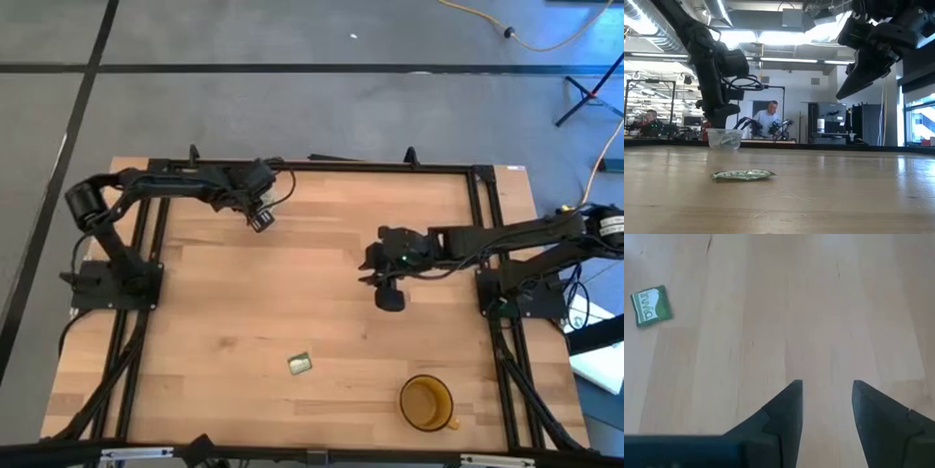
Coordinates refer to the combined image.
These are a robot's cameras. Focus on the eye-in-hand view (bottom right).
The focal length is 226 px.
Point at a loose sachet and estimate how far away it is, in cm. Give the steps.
Pixel: (652, 305)
Edges: (635, 311), (668, 302)
Apparent span = sqrt((668 - 635)^2 + (311 - 302)^2) = 34 px
Physical span ≈ 3.8 cm
Depth = focal length * physical span / apparent span = 226 * 3.8 / 34 = 25.3 cm
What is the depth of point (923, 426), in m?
0.066
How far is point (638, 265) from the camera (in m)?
0.285
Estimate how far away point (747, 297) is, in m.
0.261
